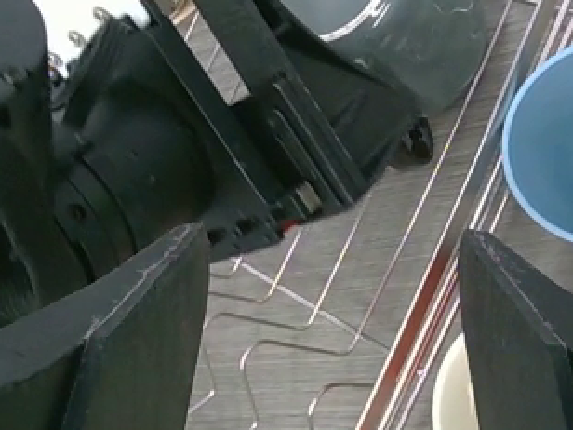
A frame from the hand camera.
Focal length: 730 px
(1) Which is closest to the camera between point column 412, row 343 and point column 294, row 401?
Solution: point column 412, row 343
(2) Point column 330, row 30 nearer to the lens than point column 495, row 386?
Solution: nope
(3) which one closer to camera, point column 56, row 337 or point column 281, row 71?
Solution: point column 56, row 337
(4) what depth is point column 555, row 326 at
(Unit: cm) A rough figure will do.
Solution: ~9cm
